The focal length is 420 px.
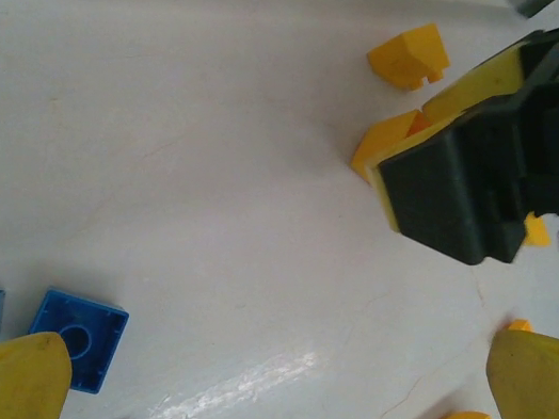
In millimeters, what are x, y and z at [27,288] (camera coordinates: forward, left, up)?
(168, 103, -32)

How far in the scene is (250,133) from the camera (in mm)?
222

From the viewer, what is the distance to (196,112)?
20.8cm

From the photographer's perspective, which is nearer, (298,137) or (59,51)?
(59,51)

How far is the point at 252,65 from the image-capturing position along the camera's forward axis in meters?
0.23

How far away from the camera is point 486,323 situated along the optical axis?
1.007 feet

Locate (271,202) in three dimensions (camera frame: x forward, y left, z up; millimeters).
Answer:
(226, 4, 4)

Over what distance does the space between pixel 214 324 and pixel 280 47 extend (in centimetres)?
15.4

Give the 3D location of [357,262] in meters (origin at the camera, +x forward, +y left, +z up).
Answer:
(0.252, -0.047, -0.032)

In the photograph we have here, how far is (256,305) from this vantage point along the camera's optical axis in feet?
0.71

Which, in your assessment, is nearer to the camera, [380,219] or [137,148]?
[137,148]

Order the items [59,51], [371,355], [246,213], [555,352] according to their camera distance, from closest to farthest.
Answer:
1. [555,352]
2. [59,51]
3. [246,213]
4. [371,355]

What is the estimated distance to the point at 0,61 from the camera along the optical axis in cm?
16.8

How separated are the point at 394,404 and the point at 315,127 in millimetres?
175

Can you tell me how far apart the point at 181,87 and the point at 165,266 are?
0.09m

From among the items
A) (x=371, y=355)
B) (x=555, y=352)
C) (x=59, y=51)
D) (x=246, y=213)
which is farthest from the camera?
(x=371, y=355)

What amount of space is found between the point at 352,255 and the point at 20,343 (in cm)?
19.2

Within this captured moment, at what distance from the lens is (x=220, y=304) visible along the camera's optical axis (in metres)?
0.21

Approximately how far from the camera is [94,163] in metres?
0.18

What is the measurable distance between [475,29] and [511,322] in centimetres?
22.7

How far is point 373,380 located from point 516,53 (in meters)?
0.19

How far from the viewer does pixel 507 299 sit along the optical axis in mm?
320

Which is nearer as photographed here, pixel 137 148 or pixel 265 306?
pixel 137 148
